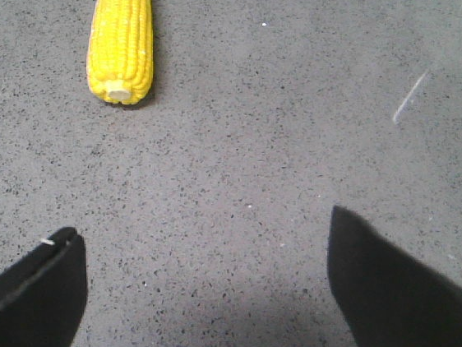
Q1. fingertips to the corn under 10 centimeters? Reply YES or NO.
A1. NO.

